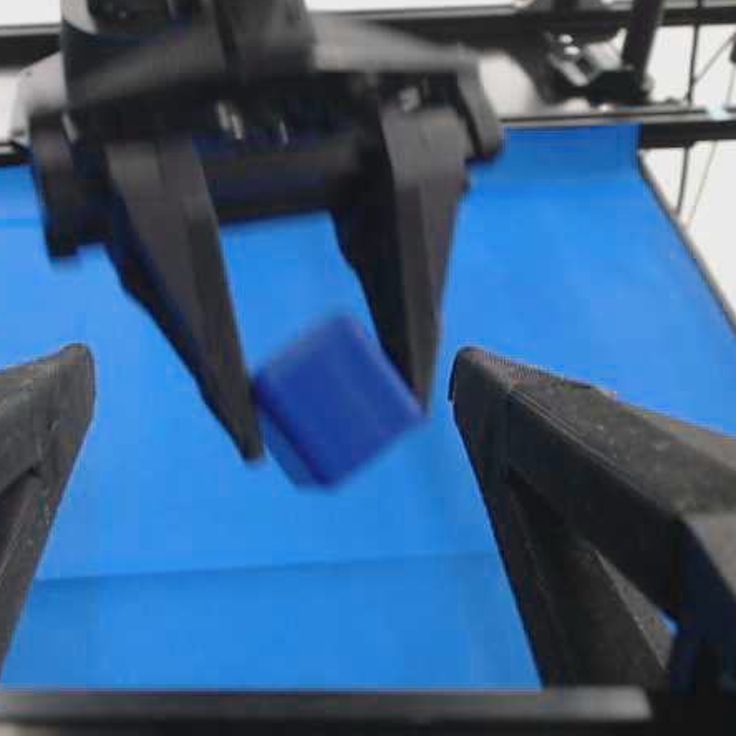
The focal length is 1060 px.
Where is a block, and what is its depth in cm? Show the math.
Pixel: (335, 403)
Opposite edges: (287, 348), (369, 458)
Span in the image = sqrt((369 - 287)**2 + (458 - 348)**2) = 137 px
Actual span ~ 2.8 cm
Distance from the camera = focal length * actual span / span in the image = 1060 * 2.8 / 137 = 21.7 cm
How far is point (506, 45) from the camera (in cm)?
82.3
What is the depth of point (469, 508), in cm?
50.3
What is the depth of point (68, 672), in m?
0.44
